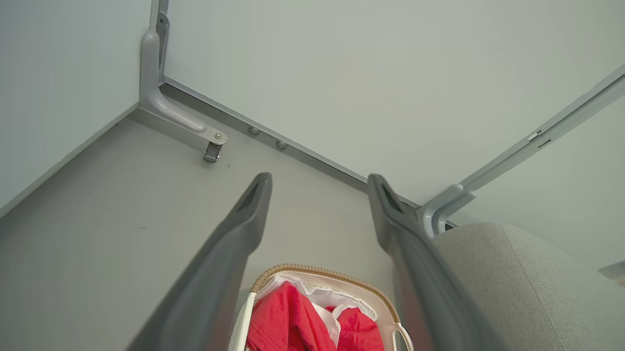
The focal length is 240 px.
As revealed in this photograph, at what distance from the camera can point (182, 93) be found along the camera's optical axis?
736mm

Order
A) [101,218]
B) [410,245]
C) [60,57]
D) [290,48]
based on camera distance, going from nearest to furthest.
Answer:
[410,245] → [60,57] → [101,218] → [290,48]

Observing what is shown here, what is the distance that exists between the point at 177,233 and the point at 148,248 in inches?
2.49

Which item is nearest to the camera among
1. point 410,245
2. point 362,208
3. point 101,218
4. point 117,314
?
point 410,245

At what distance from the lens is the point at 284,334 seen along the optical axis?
1.091ft

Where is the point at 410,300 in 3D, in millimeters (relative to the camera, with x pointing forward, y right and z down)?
(71, 29, 34)

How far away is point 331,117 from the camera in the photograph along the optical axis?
697 millimetres

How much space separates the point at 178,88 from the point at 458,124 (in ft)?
2.690

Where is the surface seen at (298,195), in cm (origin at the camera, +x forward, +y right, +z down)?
(76.5, -4.6, 2.7)

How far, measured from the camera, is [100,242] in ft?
1.445

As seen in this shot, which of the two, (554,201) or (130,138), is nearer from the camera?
(130,138)

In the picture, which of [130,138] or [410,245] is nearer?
[410,245]

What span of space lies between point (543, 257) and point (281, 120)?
0.734 m

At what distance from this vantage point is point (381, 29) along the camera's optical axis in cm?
52.6

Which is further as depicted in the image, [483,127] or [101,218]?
[483,127]

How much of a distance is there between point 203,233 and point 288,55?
1.583ft

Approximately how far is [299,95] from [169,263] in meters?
0.521

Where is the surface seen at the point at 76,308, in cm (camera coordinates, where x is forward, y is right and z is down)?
(36.9, -39.3, 20.2)

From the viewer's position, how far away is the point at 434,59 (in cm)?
55.4

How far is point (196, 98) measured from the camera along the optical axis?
71.4cm

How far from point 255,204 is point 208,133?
0.620 metres

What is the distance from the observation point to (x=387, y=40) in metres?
0.541

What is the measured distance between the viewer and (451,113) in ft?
2.102
